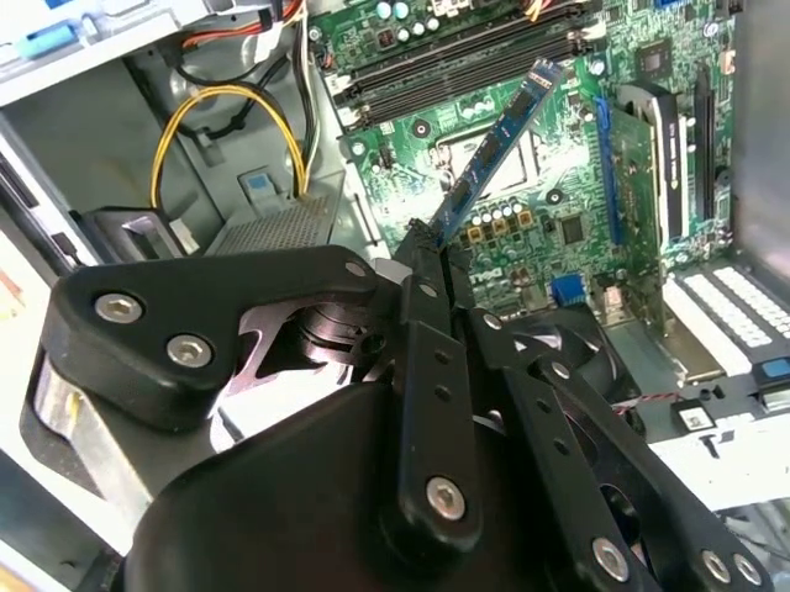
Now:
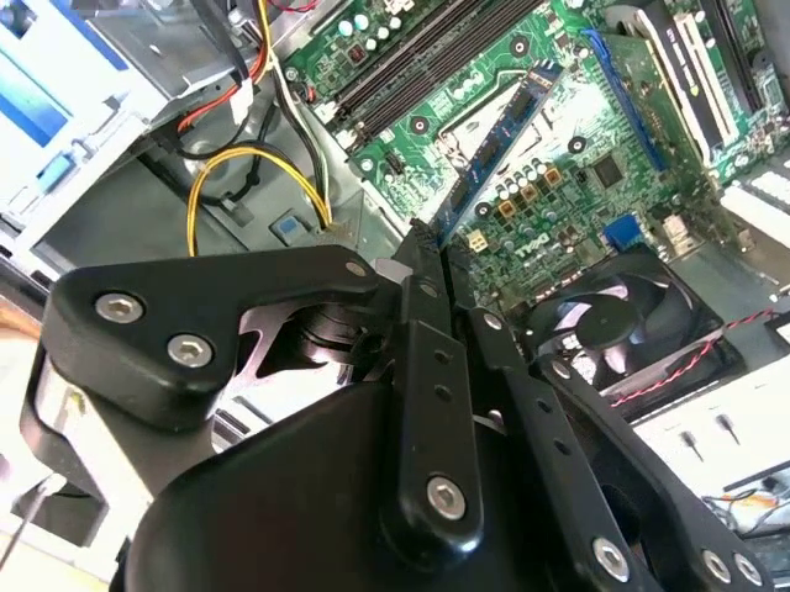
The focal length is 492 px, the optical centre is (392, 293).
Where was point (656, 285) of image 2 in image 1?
[586, 345]
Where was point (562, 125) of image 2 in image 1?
[548, 174]
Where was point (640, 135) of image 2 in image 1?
[610, 206]
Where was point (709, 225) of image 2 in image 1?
[642, 305]
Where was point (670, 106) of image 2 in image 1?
[650, 191]
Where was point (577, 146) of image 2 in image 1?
[554, 197]
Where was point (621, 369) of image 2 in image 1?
hidden
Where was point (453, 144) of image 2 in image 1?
[446, 158]
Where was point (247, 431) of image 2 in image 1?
hidden
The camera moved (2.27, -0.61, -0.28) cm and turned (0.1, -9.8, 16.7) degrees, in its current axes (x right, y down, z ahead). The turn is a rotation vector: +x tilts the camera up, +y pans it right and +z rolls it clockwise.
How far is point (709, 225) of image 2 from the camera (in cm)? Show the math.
Match in image 1: (642, 305)
Lens distortion: small
Corrected for the turn = (642, 305) rotated by (-0.1, 9.8, -16.7) degrees = (750, 214)
Disparity in x = 750 - 709 = 41 px
Pixels from centre = 750 - 392 = 358 px
Depth = (focal length * move right - pixels from centre * move ahead) / disparity = (492 * 2.27 - 358 * (-0.28)) / 41 = (1116.84 - (-100.24)) / 41 = 1217.08 / 41 = 29.7 cm
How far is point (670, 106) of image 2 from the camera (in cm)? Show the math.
Match in image 1: (650, 191)
Lens distortion: small
Corrected for the turn = (650, 191) rotated by (-0.1, 9.8, -16.7) degrees = (721, 91)
Disparity in x = 721 - 670 = 51 px
Pixels from centre = 721 - 392 = 329 px
Depth = (focal length * move right - pixels from centre * move ahead) / disparity = (492 * 2.27 - 329 * (-0.28)) / 51 = (1116.84 - (-92.12)) / 51 = 1208.96 / 51 = 23.7 cm
